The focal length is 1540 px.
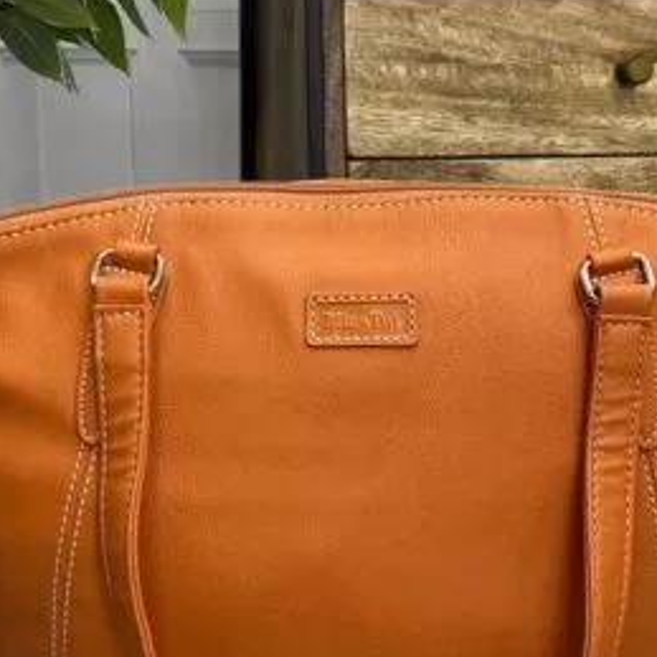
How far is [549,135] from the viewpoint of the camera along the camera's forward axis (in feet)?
4.26

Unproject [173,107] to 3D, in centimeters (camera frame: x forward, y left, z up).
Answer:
(185, 18, 26)

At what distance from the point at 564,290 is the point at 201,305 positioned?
6.2 inches

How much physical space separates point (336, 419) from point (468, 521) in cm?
7

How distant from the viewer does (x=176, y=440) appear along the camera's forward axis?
26.3 inches

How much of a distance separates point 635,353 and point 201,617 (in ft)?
0.72

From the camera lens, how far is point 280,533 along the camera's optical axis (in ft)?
2.16

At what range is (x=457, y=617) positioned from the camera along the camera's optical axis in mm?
662

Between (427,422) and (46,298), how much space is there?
0.17 meters

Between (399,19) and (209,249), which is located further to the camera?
(399,19)

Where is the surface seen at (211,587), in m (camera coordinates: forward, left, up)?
(0.66, 0.05, -0.11)

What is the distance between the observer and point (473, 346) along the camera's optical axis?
666mm

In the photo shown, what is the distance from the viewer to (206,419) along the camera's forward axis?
0.67m

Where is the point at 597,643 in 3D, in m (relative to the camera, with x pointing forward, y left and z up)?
(0.64, -0.11, -0.13)

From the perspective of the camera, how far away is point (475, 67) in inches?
50.1

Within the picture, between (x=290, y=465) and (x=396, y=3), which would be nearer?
(x=290, y=465)

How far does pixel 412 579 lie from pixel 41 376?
183 millimetres

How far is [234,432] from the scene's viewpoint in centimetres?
67

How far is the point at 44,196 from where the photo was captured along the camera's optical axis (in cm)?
193

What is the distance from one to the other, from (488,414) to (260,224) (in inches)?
5.2

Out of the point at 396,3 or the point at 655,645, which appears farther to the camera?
the point at 396,3
